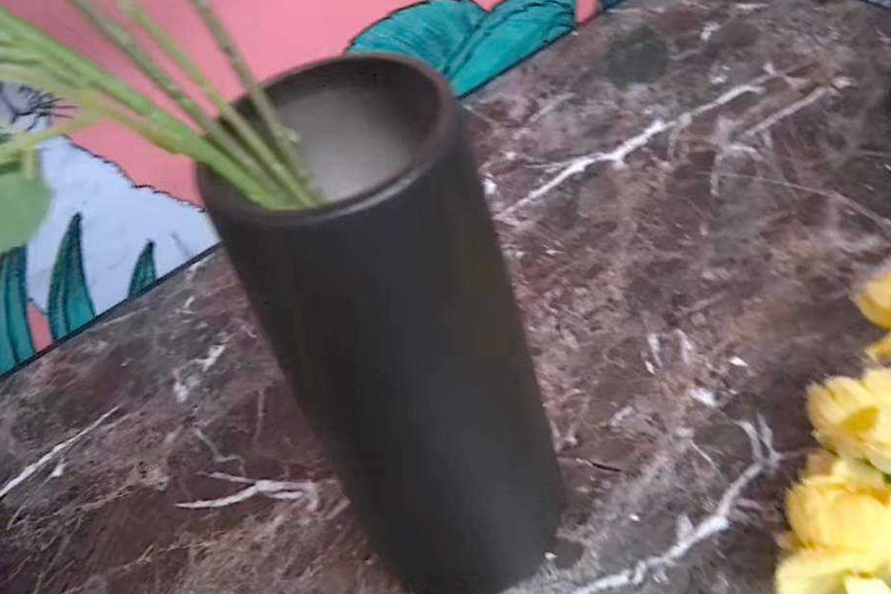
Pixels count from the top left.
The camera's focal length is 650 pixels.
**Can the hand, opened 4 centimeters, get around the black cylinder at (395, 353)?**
no

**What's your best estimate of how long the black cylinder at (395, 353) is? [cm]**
21.6 centimeters

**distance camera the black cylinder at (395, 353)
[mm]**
187 millimeters

